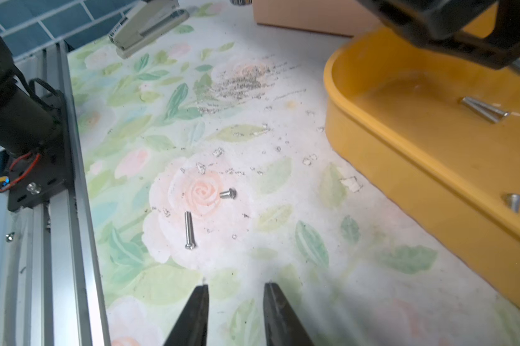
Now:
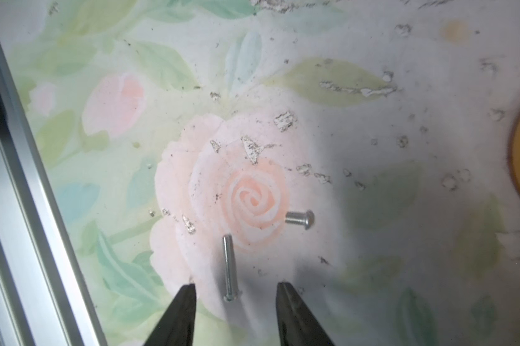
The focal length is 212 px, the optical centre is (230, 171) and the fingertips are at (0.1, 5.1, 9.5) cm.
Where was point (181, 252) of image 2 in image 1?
[160, 229]
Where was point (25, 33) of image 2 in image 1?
[94, 142]
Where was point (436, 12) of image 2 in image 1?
[281, 100]
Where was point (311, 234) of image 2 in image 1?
[237, 202]
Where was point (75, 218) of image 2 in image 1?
[100, 222]
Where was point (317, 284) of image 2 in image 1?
[243, 230]
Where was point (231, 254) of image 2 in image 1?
[190, 221]
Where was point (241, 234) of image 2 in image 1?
[196, 211]
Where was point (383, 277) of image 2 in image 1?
[283, 218]
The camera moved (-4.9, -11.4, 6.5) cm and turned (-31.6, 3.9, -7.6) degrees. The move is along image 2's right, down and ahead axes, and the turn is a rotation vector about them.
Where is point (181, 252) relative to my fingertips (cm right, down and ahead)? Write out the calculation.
Same point in image 1: (160, 229)
Lens distortion: small
Without the rotation = (160, 229) rotated by (31.6, -3.9, 7.6) degrees = (143, 98)
Shift in y = 98 - 252 = -154 px
Pixels from centre = 98 - 171 = -73 px
Depth = (focal length × move down - pixels from centre × move ahead) / shift = (212 × (-11.4) - (-73) × 6.5) / (-154) = (-2416.8 - (-474.5)) / (-154) = -1942.3 / (-154) = 12.6 cm
Right of the camera ≈ -3.0 cm
Down from the camera ≈ 4.5 cm
Offset = (right, down, depth) - fingertips = (-3.0, 4.5, 12.6) - (0.1, 5.1, 9.5) = (-3.1, -0.6, 3.1) cm
Between the fingers? no
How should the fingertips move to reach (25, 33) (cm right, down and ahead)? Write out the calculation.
Same point in image 1: (94, 142)
Lens distortion: small
Without the rotation = (94, 142) rotated by (31.6, -3.9, 7.6) degrees = (39, -40)
Shift in y = -40 - 33 = -73 px
Pixels from centre = -40 - 171 = -211 px
Depth = (focal length × move down - pixels from centre × move ahead) / shift = (212 × (-11.4) - (-211) × 6.5) / (-73) = (-2416.8 - (-1371.5)) / (-73) = -1045.3 / (-73) = 14.3 cm
Right of the camera ≈ -13.9 cm
Down from the camera ≈ -8.7 cm
Offset = (right, down, depth) - fingertips = (-13.9, -8.7, 14.3) - (0.1, 5.1, 9.5) = (-14.0, -13.8, 4.8) cm
Between the fingers? no
